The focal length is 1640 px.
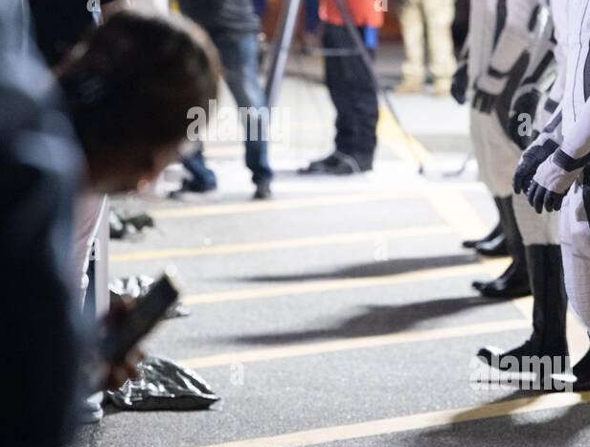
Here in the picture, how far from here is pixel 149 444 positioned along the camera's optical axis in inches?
216

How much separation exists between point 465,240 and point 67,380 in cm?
805

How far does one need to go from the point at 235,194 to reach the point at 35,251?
33.1 feet

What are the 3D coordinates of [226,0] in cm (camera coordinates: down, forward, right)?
(-150, 1099, -46)

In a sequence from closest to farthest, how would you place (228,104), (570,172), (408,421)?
(570,172) < (408,421) < (228,104)

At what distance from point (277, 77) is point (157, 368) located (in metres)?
6.13

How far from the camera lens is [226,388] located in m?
6.23

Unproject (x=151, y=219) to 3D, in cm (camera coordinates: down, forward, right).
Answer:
(-2, 993, -87)

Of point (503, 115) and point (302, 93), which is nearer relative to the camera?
point (503, 115)

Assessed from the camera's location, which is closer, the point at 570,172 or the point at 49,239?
the point at 49,239

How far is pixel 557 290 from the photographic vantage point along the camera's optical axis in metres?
6.23

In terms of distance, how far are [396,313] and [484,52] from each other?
127 cm

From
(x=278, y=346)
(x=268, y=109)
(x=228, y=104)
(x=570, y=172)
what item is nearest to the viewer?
(x=570, y=172)

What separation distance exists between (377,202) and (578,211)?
607 cm

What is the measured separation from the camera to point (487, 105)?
23.5 ft

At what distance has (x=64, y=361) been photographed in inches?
51.5

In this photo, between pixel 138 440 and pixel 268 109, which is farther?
pixel 268 109

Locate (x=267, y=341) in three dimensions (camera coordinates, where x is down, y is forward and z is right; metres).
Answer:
(0.50, 7.03, -0.12)

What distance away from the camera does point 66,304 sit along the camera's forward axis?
1.31 m

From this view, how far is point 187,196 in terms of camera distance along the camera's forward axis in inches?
441

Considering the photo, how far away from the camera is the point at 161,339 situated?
702cm

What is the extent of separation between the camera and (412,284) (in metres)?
8.26

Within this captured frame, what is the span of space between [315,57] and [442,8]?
760cm
